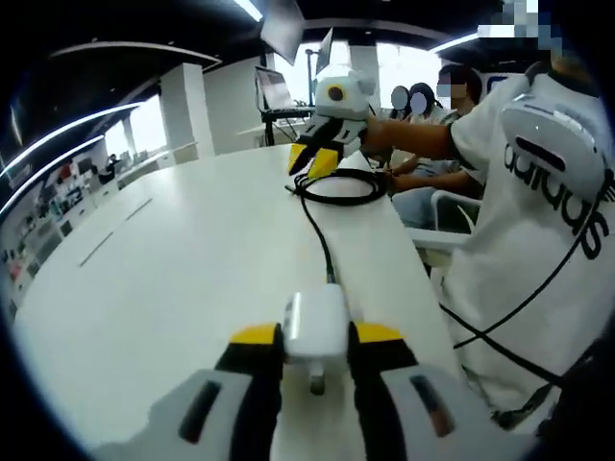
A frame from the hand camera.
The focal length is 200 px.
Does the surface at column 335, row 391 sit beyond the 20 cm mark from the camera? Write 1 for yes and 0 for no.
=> 0
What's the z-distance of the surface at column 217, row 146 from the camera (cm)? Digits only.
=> 493.6
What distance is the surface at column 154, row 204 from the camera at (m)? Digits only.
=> 0.390
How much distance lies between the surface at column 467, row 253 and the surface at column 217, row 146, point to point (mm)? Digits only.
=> 5988
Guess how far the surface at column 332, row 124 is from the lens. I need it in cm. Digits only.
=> 28.3
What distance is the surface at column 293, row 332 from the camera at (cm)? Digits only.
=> 8.8
